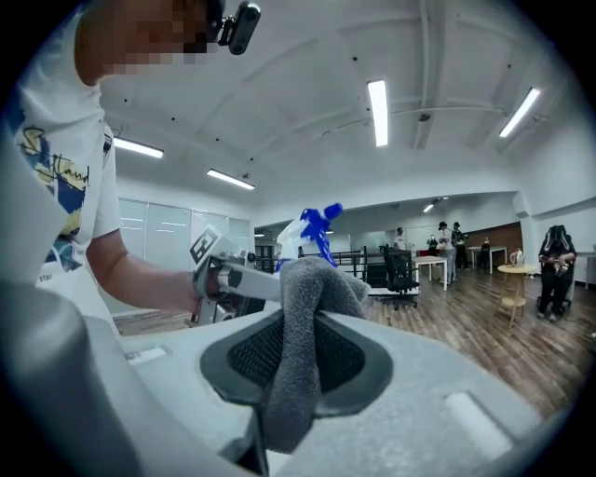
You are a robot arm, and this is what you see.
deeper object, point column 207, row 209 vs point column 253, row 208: Point column 253, row 208
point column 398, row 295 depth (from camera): 2.5 meters
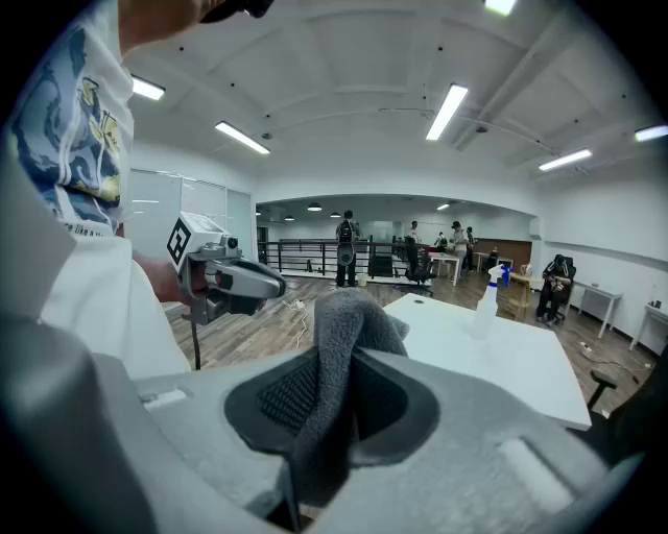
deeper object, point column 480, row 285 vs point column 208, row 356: Point column 480, row 285
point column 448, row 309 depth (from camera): 0.8 meters
